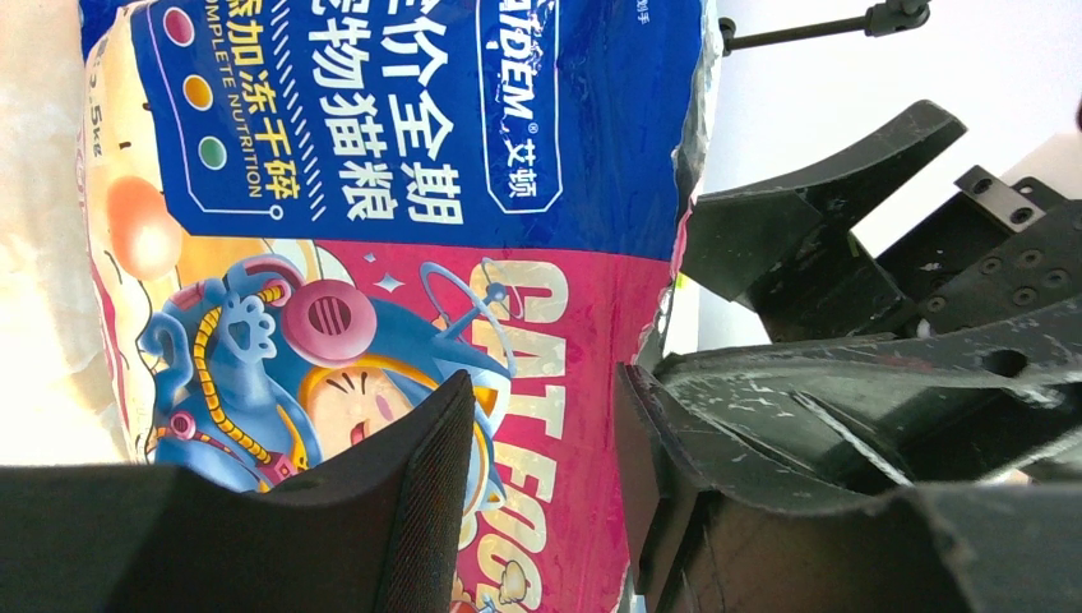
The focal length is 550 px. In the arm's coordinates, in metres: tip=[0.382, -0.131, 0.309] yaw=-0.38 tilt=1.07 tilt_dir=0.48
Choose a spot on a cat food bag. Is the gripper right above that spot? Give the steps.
Cat food bag: pixel (388, 175)
Going straight down, the gripper lands at: (388, 340)
Error right in the image ≈ -0.001 m
Error up in the image ≈ 0.058 m
Image right, in the arm's axes = (cos(yaw), sin(yaw)) = (cos(-0.38), sin(-0.38)) = (0.929, -0.371)
Image up, in the arm's axes = (-sin(yaw), cos(yaw)) = (0.371, 0.929)
Move = error right × image right + error up × image up = -0.001 × (0.929, -0.371) + 0.058 × (0.371, 0.929) = (0.021, 0.054) m
New position = tip + move = (0.382, -0.131) + (0.021, 0.054) = (0.403, -0.077) m
Length of the move = √(0.021² + 0.054²) = 0.058 m
Lined up (within 0.02 m)? 0.058 ≥ 0.02, so no
